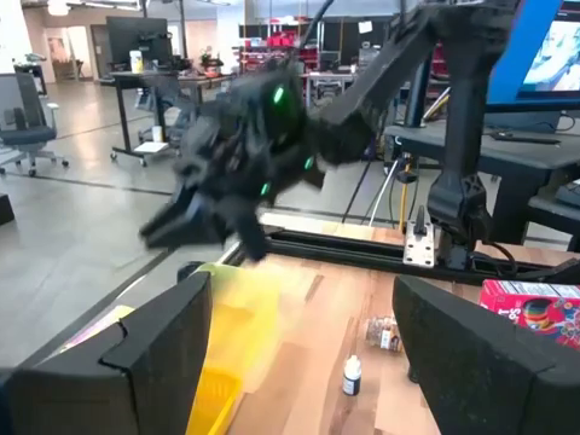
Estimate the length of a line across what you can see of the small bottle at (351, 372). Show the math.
Physical size ~ 4.4 cm
Edges: (350, 394), (353, 355)
Size in pixels = sqrt((353 - 350)**2 + (394 - 355)**2) = 39 px
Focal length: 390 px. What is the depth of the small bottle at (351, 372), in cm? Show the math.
Distance from the camera = focal length * physical size / size in pixels = 390 * 4.4 / 39 = 44.0 cm
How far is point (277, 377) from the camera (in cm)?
46.8
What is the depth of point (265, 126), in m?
0.396
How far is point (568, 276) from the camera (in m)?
0.584
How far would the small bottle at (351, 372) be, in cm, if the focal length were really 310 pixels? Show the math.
Distance from the camera = focal length * physical size / size in pixels = 310 * 4.4 / 39 = 35.0 cm
